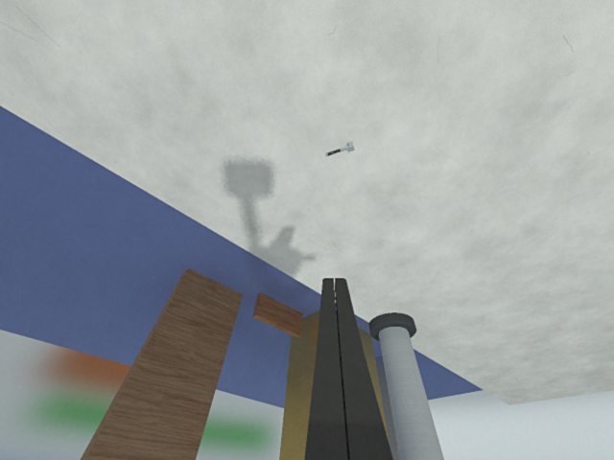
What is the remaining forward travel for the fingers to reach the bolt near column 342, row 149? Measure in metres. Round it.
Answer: That'd be 0.16 m.
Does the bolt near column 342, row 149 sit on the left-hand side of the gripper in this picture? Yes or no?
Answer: no
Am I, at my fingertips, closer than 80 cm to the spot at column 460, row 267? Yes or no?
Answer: yes
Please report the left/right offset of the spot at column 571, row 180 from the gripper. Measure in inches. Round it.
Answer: My estimate is 11 in right.
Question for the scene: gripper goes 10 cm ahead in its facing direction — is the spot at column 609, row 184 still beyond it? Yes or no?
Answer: yes
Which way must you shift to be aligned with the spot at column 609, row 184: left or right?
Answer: Right, judging by the image.
